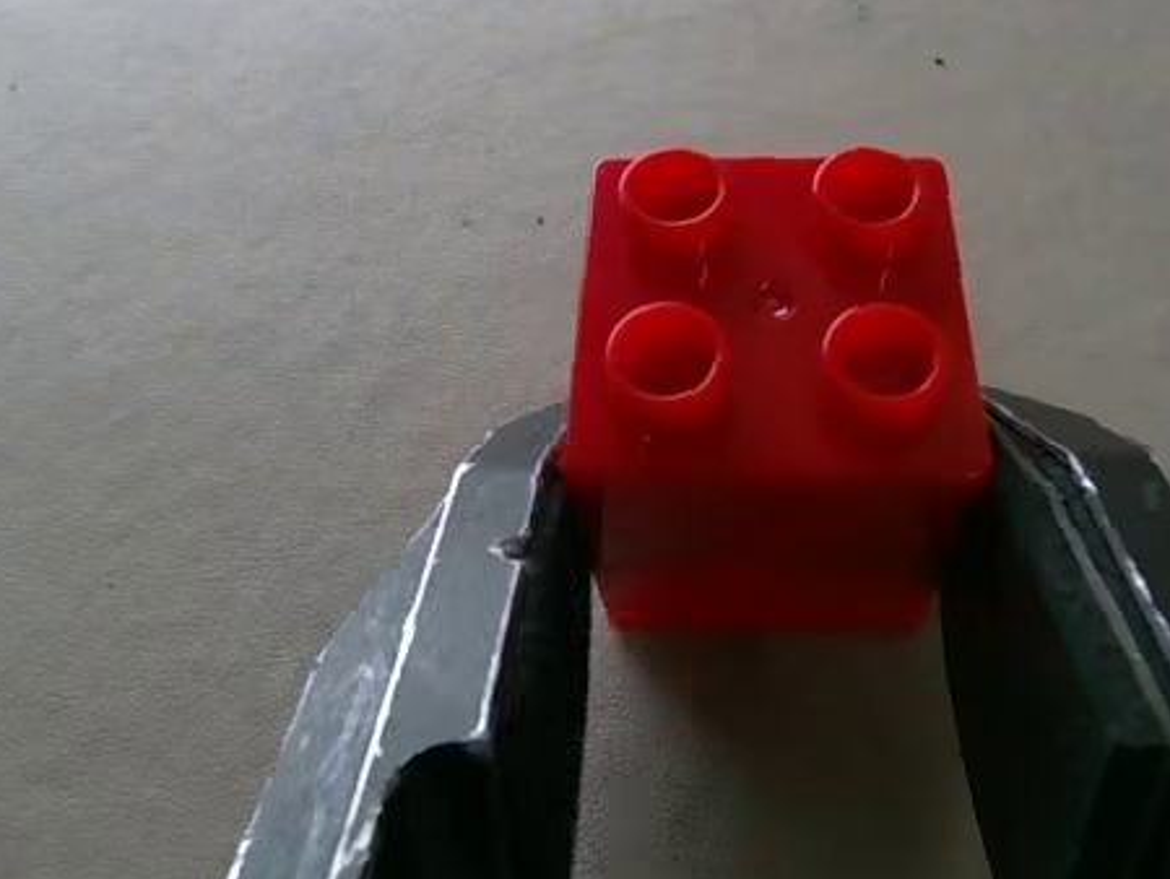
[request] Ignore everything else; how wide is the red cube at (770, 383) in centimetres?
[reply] Around 3.1 cm
